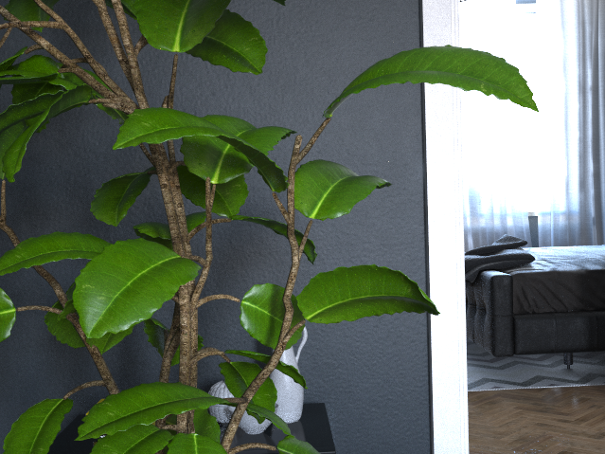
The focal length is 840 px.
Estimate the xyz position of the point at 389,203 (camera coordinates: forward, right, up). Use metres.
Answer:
(2.30, 0.24, 0.06)

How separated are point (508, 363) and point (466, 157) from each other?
100 inches

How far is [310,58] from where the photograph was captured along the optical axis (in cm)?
229

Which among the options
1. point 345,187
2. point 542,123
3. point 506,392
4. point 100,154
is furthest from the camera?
point 542,123

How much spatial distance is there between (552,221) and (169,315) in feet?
17.0

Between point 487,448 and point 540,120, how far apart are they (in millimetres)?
4377

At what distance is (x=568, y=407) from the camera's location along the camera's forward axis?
3.63 meters

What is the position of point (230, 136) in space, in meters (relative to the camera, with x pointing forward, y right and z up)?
(1.02, -0.09, 0.11)

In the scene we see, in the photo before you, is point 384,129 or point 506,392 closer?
point 384,129

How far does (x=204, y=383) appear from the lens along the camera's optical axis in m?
2.29

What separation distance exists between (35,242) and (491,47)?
20.0 feet

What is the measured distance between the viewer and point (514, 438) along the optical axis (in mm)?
3177

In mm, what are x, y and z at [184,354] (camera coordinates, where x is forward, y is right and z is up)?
(1182, -167, -179)

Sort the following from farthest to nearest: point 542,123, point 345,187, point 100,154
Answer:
point 542,123 → point 100,154 → point 345,187

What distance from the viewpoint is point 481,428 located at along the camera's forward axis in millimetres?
3334

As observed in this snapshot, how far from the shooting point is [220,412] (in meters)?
2.02

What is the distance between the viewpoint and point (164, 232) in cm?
137

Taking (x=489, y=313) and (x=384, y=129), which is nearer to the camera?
(x=384, y=129)

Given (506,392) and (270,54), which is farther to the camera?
(506,392)

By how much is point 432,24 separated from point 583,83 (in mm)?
5035

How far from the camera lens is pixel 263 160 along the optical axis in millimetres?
1100

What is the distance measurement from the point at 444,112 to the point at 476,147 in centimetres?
475

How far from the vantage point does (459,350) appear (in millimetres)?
2289
